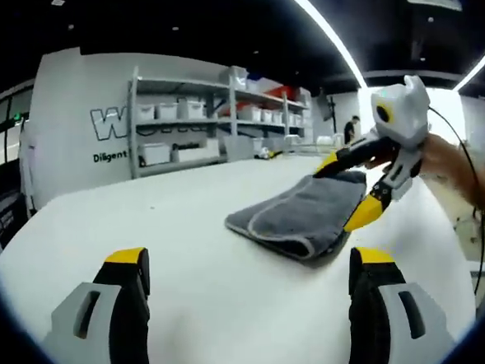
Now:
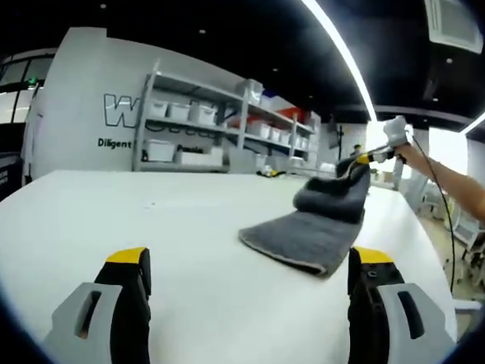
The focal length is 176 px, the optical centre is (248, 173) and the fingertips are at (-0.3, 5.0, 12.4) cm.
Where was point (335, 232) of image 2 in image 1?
[332, 205]
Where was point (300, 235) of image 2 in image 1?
[294, 214]
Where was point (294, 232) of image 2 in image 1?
[287, 211]
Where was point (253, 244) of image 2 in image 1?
[247, 232]
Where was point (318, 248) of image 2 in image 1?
[315, 226]
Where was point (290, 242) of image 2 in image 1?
[283, 223]
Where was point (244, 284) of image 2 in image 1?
[238, 277]
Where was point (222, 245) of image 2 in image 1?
[217, 238]
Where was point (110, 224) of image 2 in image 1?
[111, 237]
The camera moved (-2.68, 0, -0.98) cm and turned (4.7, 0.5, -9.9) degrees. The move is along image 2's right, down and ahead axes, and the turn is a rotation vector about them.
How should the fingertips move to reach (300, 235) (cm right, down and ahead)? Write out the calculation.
In image 1: (294, 214)
Lens distortion: too large to triangulate
Depth ≈ 28.6 cm
Right of the camera ≈ 9.3 cm
Down from the camera ≈ 11.0 cm
From the fingertips = (right, down, depth) - fingertips = (9.3, 11.0, 28.6) - (-0.3, 5.0, 12.4) = (9.6, 6.0, 16.2) cm
Would closing now pinch that exact spot? no
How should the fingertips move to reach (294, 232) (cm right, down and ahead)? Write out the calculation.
In image 1: (287, 211)
Lens distortion: too large to triangulate
Depth ≈ 30.1 cm
Right of the camera ≈ 8.4 cm
Down from the camera ≈ 10.8 cm
From the fingertips = (right, down, depth) - fingertips = (8.4, 10.8, 30.1) - (-0.3, 5.0, 12.4) = (8.7, 5.8, 17.7) cm
Would closing now pinch that exact spot? no
